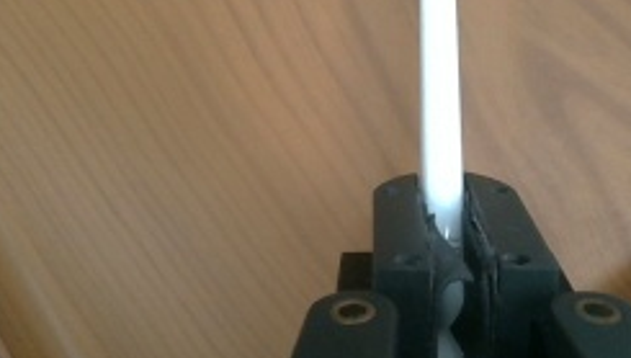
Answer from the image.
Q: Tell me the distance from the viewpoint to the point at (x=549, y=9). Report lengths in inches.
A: about 5.2 in
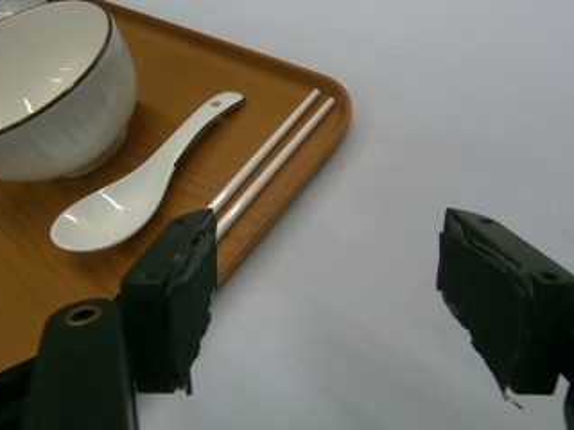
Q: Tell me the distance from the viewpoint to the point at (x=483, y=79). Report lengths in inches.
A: about 8.7 in
